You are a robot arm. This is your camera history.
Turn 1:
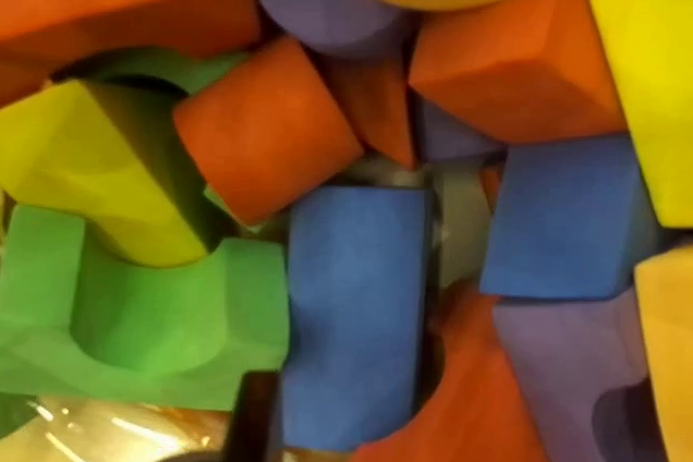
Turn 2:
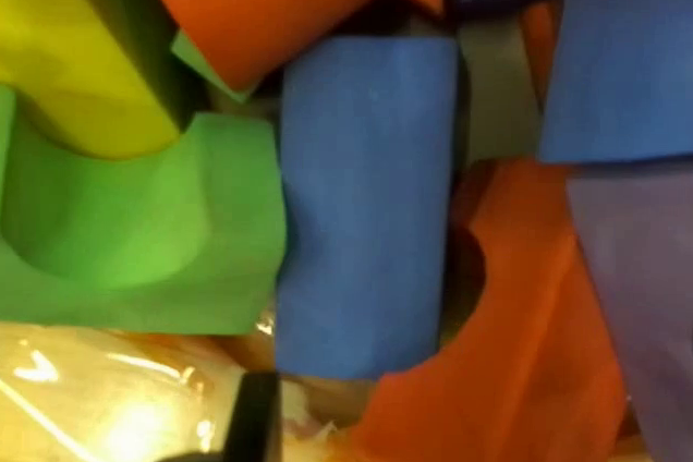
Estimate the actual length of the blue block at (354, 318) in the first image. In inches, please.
2.7
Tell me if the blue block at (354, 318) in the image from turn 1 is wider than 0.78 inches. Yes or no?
Yes
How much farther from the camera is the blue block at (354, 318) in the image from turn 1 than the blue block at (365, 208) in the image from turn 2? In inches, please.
1.7
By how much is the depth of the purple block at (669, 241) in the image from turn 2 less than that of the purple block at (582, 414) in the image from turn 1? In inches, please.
1.9
